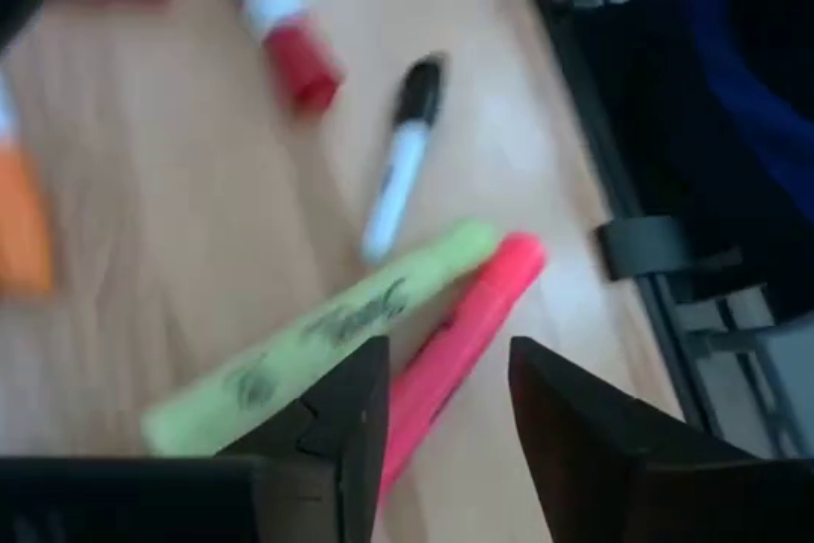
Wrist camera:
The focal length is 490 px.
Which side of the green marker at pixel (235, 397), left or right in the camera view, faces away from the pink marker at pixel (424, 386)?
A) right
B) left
B) left

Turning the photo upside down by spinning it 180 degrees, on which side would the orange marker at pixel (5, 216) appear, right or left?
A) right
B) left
A) right

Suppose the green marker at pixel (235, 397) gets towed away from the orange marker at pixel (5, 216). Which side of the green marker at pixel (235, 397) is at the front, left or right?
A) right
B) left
A) right

